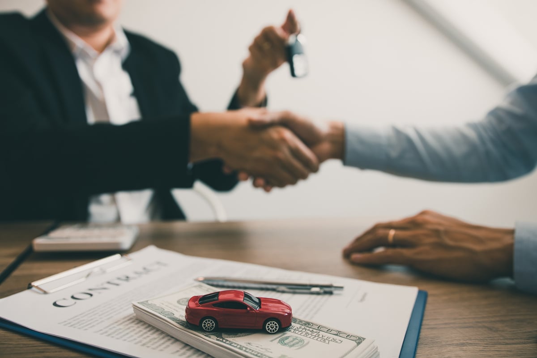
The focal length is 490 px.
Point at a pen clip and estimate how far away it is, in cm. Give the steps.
Location: (303, 290)
Edges: (274, 289), (333, 291)
Size in pixels = √((333 − 274)² + (291 − 289)²) = 59 px
Physical size ≈ 5.1 cm
Distance from the camera = focal length × physical size / size in pixels = 490 × 5.1 / 59 = 42.4 cm
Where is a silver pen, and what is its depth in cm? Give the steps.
Location: (271, 285)
Edges: (195, 279), (342, 288)
Size in pixels = √((342 − 195)² + (288 − 279)²) = 147 px
Physical size ≈ 13.1 cm
Distance from the camera = focal length × physical size / size in pixels = 490 × 13.1 / 147 = 43.7 cm
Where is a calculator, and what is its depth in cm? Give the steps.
Location: (87, 238)
Edges: (31, 241), (137, 235)
Size in pixels = √((137 − 31)² + (241 − 235)²) = 106 px
Physical size ≈ 11.8 cm
Distance from the camera = focal length × physical size / size in pixels = 490 × 11.8 / 106 = 54.5 cm
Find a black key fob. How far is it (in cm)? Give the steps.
Location: (297, 56)
Edges: (295, 35), (299, 77)
Size in pixels = √((299 − 295)² + (77 − 35)²) = 42 px
Physical size ≈ 6.2 cm
Distance from the camera = focal length × physical size / size in pixels = 490 × 6.2 / 42 = 72.3 cm
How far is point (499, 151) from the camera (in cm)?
66.6
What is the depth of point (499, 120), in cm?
67.1
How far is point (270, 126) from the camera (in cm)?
70.1
